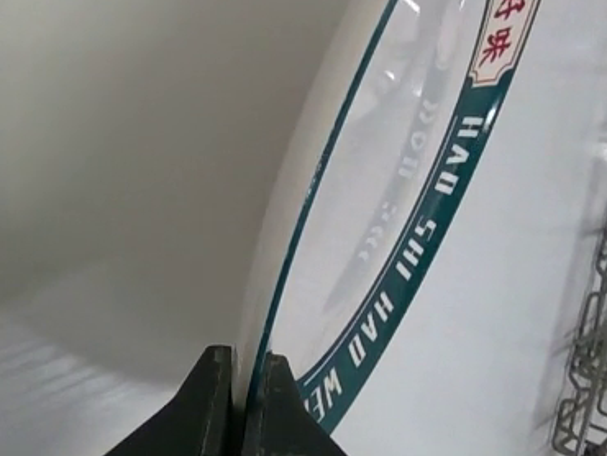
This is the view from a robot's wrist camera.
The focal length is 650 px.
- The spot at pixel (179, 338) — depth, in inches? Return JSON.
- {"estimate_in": 7.2}
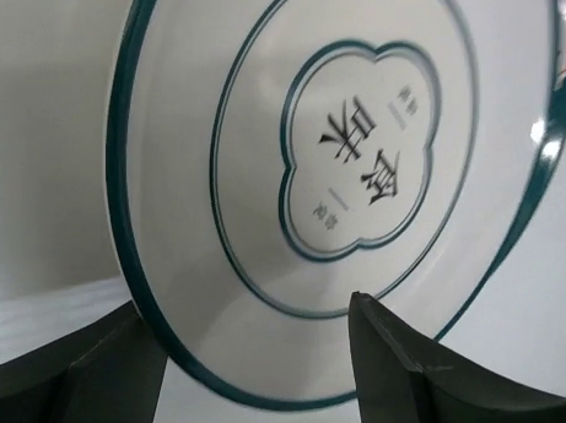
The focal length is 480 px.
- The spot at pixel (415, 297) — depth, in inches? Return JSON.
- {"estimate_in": 8.4}
